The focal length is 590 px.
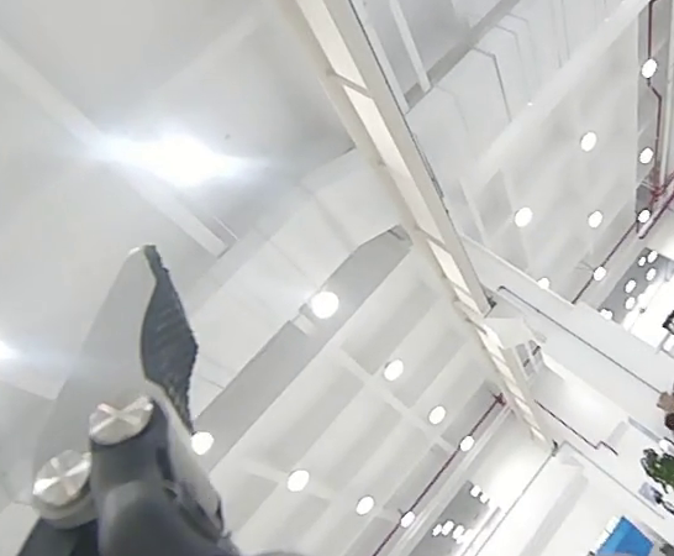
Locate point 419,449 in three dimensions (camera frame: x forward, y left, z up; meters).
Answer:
(7.511, -1.056, -2.083)

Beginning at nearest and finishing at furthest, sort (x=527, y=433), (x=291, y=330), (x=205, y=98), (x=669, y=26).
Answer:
(x=205, y=98) < (x=291, y=330) < (x=669, y=26) < (x=527, y=433)

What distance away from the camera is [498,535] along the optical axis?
748.6 centimetres

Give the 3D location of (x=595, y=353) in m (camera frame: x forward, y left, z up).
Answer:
(5.596, -2.550, -0.730)

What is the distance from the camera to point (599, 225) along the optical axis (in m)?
7.588

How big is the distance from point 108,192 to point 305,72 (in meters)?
1.638

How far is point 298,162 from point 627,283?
5.124 meters

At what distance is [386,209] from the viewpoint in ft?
16.605

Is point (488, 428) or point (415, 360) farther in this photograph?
point (488, 428)

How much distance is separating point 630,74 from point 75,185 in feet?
19.616

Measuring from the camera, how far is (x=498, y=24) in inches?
189.92

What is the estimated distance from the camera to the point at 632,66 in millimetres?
6301

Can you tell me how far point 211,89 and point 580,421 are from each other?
18.377 ft

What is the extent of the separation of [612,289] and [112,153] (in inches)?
251.90

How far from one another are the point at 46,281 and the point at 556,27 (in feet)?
15.266

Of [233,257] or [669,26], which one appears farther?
[669,26]

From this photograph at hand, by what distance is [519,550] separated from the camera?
288.05 inches

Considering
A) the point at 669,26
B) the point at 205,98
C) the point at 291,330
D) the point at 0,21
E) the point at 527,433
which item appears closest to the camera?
the point at 0,21

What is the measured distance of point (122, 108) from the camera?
149.41 inches

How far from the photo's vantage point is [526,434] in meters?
7.826

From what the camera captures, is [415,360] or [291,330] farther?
[415,360]

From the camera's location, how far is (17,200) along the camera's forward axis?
3.826 metres

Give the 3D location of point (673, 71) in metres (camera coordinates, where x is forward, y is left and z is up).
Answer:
(6.883, -4.395, 2.707)
